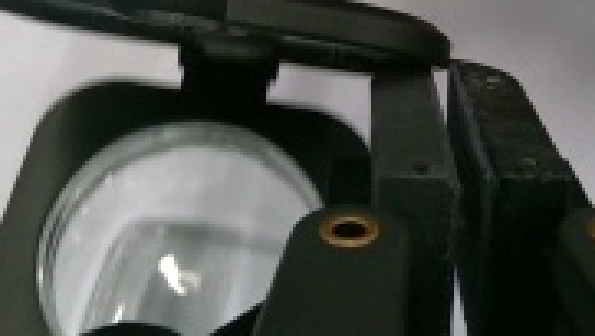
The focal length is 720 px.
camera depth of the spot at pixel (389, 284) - 6.8 cm
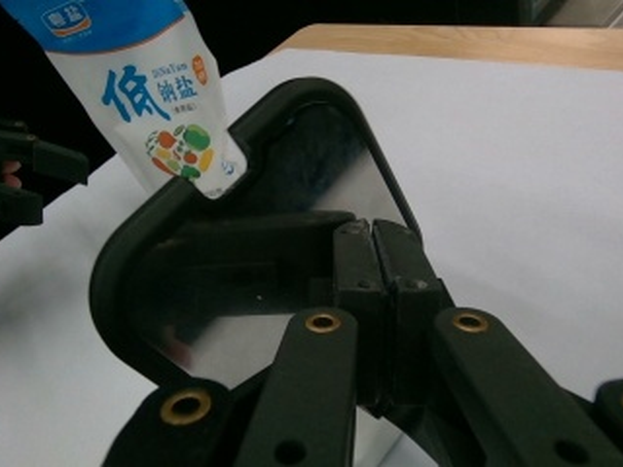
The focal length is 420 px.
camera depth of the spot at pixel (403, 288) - 7.8 cm
